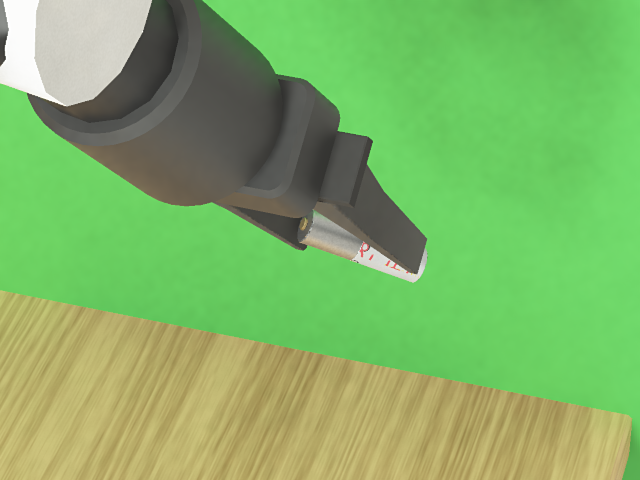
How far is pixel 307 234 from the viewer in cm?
94.4

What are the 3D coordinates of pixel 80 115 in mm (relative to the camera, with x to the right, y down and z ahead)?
(-71, -37, 741)

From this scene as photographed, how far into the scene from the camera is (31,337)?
129.0 centimetres

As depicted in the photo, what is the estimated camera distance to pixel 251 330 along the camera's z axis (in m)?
1.281

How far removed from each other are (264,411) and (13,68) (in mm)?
597

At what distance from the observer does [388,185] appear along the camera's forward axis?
1190 millimetres

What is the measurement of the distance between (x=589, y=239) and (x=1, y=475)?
0.309 m

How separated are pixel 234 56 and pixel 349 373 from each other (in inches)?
20.23

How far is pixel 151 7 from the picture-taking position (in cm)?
72.9

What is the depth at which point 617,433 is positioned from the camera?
1230mm

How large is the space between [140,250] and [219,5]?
6.69 inches

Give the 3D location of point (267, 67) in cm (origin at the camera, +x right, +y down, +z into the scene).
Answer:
(-1.7, -5.6, 80.1)

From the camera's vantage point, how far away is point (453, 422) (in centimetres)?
123.8

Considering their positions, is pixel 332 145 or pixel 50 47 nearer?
pixel 50 47

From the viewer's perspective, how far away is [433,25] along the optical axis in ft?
3.677

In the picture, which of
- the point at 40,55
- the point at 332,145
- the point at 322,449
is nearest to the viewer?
the point at 40,55

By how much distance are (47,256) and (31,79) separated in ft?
2.069

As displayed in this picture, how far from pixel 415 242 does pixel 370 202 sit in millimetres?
63

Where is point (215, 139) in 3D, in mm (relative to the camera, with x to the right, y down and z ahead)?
(-32, -31, 769)

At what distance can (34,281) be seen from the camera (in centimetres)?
130.6

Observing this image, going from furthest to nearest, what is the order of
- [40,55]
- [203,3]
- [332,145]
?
[332,145], [203,3], [40,55]

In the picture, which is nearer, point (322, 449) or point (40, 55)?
point (40, 55)
